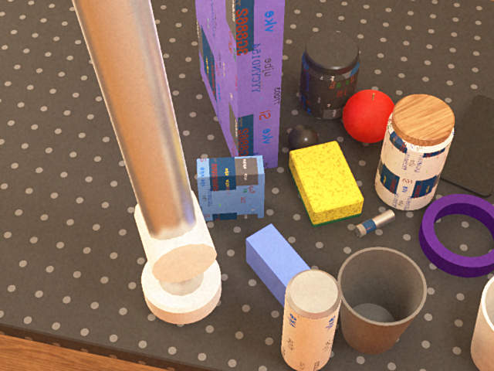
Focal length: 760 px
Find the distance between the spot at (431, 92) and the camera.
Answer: The spot at (431, 92) is at a depth of 105.4 cm.
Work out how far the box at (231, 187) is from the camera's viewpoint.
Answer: The photo places the box at (231, 187) at a depth of 87.6 cm.
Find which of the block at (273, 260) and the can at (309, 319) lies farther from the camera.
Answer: Of the two, the block at (273, 260) and the can at (309, 319), the farther is the block.
